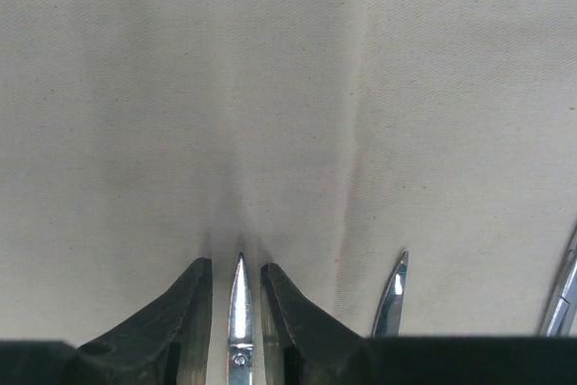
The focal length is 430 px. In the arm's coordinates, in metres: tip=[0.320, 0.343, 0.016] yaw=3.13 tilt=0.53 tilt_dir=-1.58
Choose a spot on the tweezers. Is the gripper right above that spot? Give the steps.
Tweezers: pixel (570, 280)
Where the gripper would land: (234, 272)
Gap right in the picture: about 0.121 m
Gap up in the picture: about -0.005 m
Picture right, in the arm's axes = (cos(yaw), sin(yaw)) = (cos(3.13), sin(3.13)) = (-1.000, 0.012)
Picture up, in the arm's axes = (-sin(yaw), cos(yaw)) = (-0.012, -1.000)
Move = gap right * picture right + gap up * picture up = 0.121 * (-1.000, 0.012) + (-0.005) * (-0.012, -1.000) = (-0.121, 0.006) m
Goal = tip + move = (0.320, 0.343) + (-0.121, 0.006) = (0.199, 0.349) m
Distance to move = sqrt((-0.121)^2 + 0.006^2) = 0.121 m
Lined up (within 0.02 m)? 0.121 >= 0.02, so no
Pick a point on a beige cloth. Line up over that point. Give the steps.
Beige cloth: pixel (95, 127)
Where the gripper would land: (234, 272)
Gap right in the picture: about -0.042 m
Gap up in the picture: about 0.051 m
Picture right, in the arm's axes = (cos(yaw), sin(yaw)) = (cos(3.13), sin(3.13)) = (-1.000, 0.012)
Picture up, in the arm's axes = (-sin(yaw), cos(yaw)) = (-0.012, -1.000)
Move = gap right * picture right + gap up * picture up = -0.042 * (-1.000, 0.012) + 0.051 * (-0.012, -1.000) = (0.041, -0.052) m
Goal = tip + move = (0.320, 0.343) + (0.041, -0.052) = (0.361, 0.291) m
Distance to move = sqrt(0.041^2 + (-0.052)^2) = 0.066 m
Lined up already (within 0.02 m)? 0.066 >= 0.02, so no
